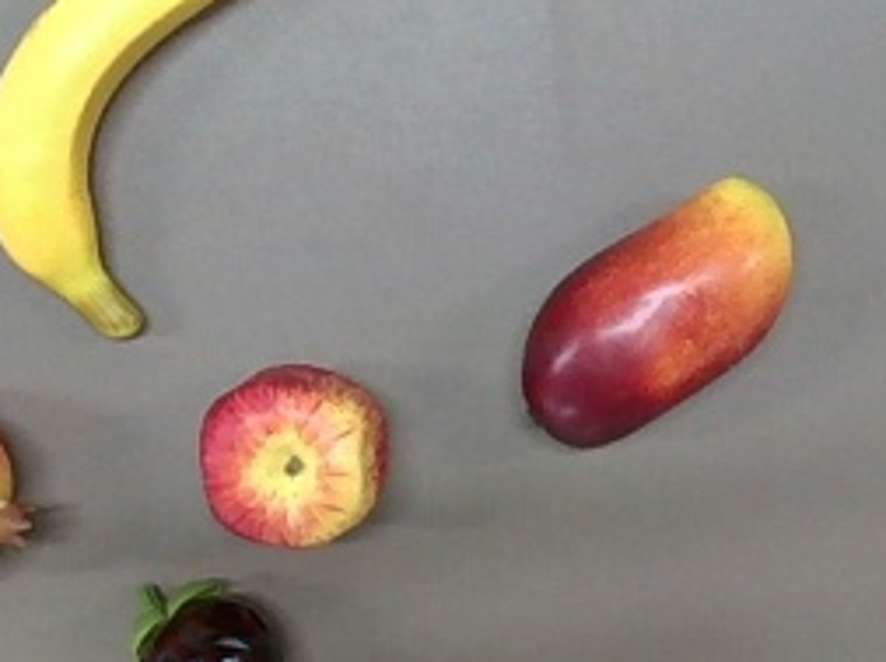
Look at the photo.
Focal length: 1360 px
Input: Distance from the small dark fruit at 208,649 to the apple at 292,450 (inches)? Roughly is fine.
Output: 4 inches
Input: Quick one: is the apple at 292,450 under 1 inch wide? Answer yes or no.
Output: no
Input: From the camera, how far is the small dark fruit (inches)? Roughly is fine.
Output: 21 inches
